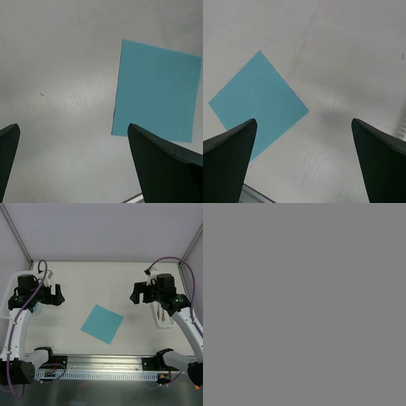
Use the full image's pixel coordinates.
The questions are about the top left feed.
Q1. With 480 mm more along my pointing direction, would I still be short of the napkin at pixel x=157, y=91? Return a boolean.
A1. False

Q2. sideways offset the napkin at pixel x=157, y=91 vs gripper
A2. Right 181 mm.

